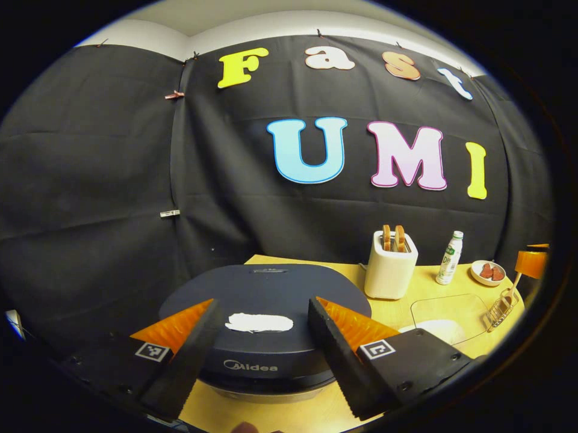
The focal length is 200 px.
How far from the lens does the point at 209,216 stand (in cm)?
85.6

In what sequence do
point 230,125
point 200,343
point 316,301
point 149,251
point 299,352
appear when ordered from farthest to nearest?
point 230,125 > point 149,251 > point 316,301 > point 299,352 > point 200,343

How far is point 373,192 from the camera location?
726 millimetres

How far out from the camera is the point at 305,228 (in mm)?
808

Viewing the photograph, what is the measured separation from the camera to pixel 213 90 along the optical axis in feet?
2.409

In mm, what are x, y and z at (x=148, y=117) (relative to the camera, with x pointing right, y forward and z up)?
(-633, 604, 541)

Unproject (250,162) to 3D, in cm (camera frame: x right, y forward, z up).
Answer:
(-16.2, 79.8, 26.9)

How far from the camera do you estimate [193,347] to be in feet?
0.226

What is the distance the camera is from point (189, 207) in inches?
33.48

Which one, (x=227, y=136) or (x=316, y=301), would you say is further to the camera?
(x=227, y=136)

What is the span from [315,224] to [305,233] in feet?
0.197

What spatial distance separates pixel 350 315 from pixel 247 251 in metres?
0.803

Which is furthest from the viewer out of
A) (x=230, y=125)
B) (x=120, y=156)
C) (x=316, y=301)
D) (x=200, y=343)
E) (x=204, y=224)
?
(x=204, y=224)

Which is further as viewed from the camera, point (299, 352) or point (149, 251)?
point (149, 251)

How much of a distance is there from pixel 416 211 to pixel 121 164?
123.8cm

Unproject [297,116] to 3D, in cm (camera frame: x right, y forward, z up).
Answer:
(5.2, 72.4, 48.7)

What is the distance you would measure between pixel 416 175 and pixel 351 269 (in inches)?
20.19

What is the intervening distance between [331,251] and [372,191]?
1.100 feet

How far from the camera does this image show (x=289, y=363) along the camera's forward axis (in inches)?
4.00

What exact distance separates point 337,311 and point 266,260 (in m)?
0.717

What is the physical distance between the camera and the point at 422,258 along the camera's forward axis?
698mm

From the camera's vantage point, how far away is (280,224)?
81.5cm

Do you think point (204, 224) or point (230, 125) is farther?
point (204, 224)
